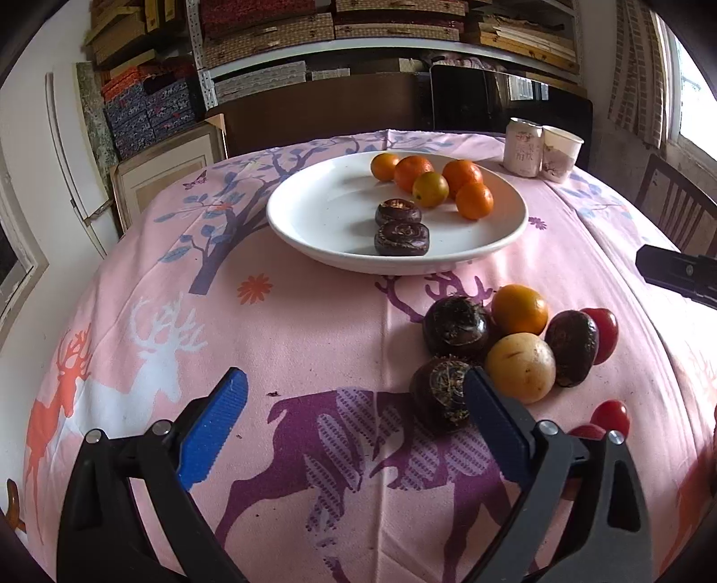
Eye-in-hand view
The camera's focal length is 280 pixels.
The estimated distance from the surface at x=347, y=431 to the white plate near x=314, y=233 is 7.0 in.
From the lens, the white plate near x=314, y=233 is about 9.9 in away.
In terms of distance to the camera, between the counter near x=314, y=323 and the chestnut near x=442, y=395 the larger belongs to the counter.
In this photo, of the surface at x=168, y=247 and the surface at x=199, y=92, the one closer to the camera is the surface at x=168, y=247.
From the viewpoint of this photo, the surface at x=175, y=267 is 9.9 in away.
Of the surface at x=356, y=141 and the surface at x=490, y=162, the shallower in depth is the surface at x=490, y=162.
